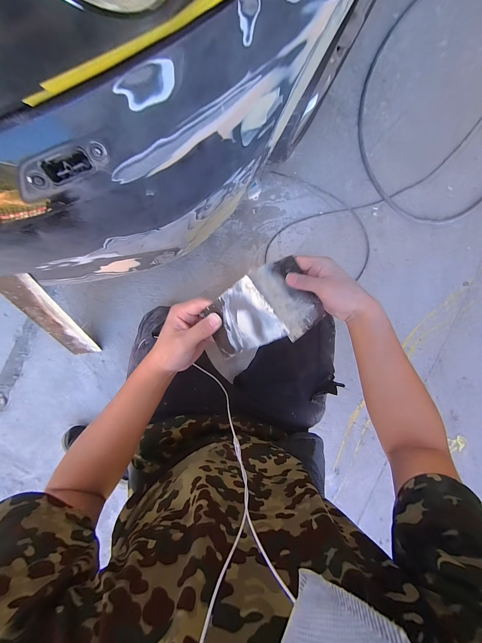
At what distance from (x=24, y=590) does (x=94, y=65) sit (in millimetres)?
456

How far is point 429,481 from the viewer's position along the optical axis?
284 millimetres

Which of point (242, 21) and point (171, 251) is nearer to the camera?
point (242, 21)

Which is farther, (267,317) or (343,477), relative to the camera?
(343,477)

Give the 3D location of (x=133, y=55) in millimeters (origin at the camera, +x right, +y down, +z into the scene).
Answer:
(-97, -240, 221)

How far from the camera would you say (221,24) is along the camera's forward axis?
0.752 feet

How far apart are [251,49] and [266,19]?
0.025 m

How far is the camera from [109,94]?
23.1cm

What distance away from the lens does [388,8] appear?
873 mm

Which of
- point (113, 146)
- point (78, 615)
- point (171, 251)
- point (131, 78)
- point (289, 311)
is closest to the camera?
point (78, 615)

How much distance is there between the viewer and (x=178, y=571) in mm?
216

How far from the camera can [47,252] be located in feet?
1.169

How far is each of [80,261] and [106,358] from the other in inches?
19.03

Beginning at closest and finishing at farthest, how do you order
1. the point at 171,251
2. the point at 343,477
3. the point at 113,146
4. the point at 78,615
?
the point at 78,615, the point at 113,146, the point at 171,251, the point at 343,477

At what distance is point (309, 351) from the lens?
1.883 feet

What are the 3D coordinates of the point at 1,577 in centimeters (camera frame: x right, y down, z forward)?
(-20.4, 21.8, 20.8)

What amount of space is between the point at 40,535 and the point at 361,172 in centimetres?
117.4

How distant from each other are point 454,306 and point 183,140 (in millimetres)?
1074

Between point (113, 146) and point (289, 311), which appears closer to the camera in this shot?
point (113, 146)

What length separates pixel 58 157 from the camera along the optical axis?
0.249m

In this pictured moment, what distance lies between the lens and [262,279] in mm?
367

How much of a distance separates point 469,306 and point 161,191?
44.32 inches

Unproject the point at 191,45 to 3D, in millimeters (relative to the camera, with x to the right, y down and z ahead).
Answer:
(-47, -259, 230)
